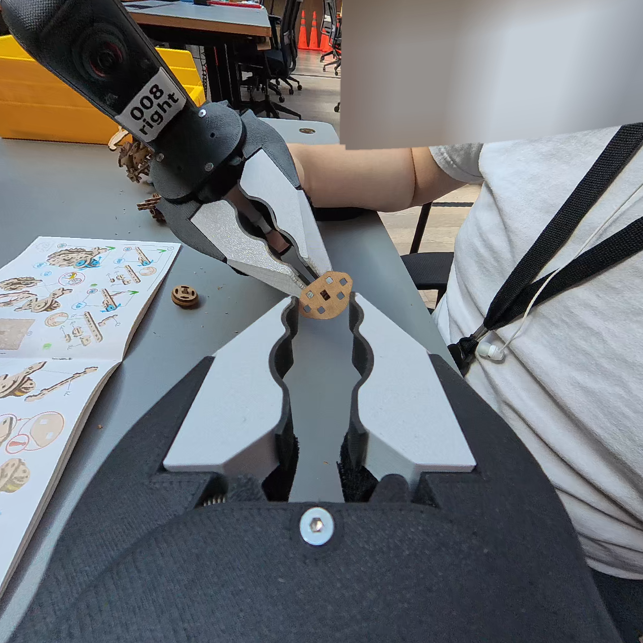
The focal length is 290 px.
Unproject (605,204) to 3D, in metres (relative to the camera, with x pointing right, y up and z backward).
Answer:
(0.174, 0.072, -0.175)

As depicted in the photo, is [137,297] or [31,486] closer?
[31,486]

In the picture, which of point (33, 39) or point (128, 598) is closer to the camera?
point (128, 598)

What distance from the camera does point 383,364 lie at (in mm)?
90

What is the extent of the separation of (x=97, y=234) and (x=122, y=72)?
0.725 ft

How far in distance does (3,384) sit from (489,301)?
35.7 centimetres

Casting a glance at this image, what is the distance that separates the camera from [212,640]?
0.04 metres

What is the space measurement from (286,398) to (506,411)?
0.23m

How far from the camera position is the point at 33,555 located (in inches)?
5.60

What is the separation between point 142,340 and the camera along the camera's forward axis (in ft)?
0.76

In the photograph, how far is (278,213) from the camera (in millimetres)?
169

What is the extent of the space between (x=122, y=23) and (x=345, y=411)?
0.783ft

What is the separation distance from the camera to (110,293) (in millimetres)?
255

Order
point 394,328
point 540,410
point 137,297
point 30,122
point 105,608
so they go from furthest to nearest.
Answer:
point 30,122 > point 137,297 > point 540,410 > point 394,328 > point 105,608

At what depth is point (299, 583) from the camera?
0.143 ft

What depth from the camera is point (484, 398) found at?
25.3cm

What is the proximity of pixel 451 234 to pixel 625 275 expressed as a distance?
186.2 centimetres

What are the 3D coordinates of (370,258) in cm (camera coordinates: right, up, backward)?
(5.7, 7.2, -33.2)

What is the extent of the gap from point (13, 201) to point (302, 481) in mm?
455

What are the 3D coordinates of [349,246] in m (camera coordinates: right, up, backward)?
(0.034, 0.089, -0.345)

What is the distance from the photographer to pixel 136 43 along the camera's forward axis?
146mm

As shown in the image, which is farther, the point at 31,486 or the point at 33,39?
the point at 31,486

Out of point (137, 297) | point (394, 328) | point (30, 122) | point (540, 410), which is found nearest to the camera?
point (394, 328)
